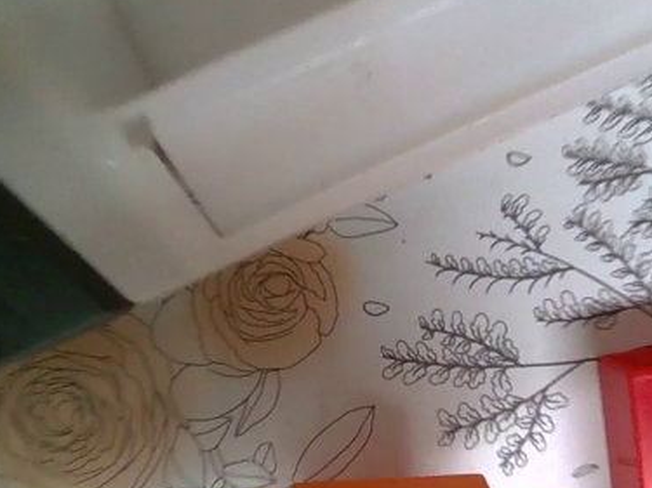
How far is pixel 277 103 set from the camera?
81mm

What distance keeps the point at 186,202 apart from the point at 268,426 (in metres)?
0.06

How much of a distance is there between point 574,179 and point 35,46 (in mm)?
91

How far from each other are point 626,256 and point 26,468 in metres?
0.12

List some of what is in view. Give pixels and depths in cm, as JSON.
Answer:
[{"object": "white bin", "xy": [432, 40], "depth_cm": 8.2}]

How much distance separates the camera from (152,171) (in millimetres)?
80

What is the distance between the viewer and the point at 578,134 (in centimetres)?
12.2

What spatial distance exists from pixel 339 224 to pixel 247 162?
4.2 centimetres

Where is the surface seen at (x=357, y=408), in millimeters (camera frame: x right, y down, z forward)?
(6, 31, 124)

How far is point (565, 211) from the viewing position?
0.12 meters

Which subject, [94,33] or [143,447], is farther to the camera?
[143,447]

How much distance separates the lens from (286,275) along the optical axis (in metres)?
0.12

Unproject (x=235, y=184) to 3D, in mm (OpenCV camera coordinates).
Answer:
(-11, -7, 86)

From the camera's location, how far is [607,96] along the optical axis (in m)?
0.12

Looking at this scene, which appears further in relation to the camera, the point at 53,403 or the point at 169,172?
the point at 53,403

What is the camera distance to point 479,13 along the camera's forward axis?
8.1cm

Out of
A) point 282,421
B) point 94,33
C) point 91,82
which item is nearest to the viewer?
point 91,82

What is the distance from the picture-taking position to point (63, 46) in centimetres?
8.1
